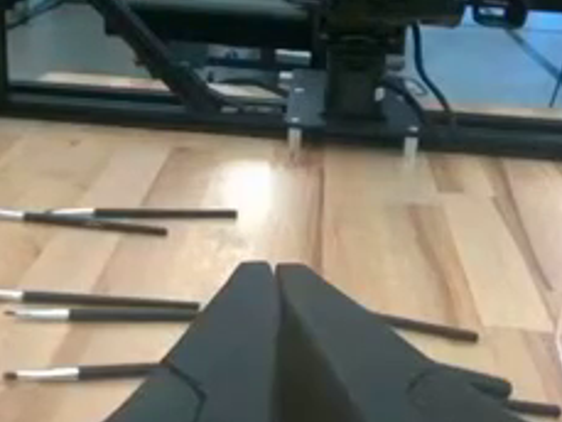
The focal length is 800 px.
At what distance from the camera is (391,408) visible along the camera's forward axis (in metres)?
0.069

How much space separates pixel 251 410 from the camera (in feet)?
0.220

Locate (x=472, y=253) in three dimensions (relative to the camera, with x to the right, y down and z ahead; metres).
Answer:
(0.130, 0.029, 0.566)

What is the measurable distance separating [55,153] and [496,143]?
40.6 cm

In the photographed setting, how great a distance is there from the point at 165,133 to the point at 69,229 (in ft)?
0.728

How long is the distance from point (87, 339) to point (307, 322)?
1.192 ft

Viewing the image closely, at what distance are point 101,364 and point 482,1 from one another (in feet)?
1.215

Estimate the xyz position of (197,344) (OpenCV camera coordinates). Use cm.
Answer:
(-0.8, 1.3, 7.9)

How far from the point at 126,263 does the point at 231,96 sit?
0.335 metres

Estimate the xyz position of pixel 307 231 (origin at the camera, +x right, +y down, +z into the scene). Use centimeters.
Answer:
(1.8, 1.4, 57.8)

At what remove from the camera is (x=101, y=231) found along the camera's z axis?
551 mm

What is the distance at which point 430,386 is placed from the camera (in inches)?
2.88

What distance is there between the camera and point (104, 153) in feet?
2.265

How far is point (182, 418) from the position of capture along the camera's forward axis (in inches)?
2.54

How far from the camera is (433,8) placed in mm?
516

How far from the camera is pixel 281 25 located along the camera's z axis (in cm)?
108.0

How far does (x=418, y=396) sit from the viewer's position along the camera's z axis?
0.235 ft
